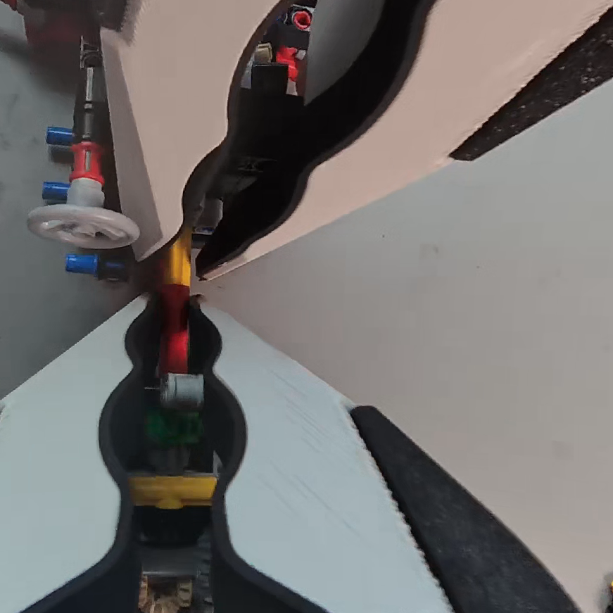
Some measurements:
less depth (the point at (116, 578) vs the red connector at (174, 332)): the point at (116, 578)
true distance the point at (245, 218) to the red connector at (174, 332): 3 centimeters
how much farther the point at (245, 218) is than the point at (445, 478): 4 centimeters
